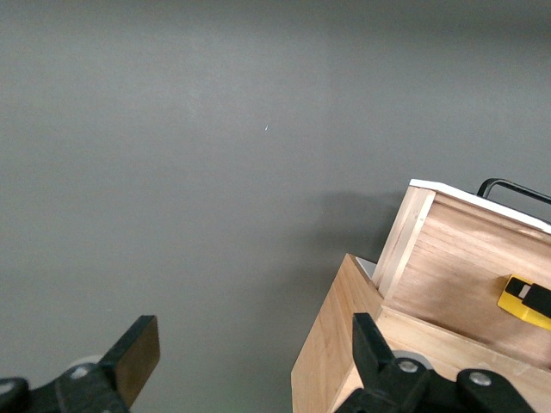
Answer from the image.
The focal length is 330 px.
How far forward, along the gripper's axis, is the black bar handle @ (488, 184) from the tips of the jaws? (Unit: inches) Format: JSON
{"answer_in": 9.9}

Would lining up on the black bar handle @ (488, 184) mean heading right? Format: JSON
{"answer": true}

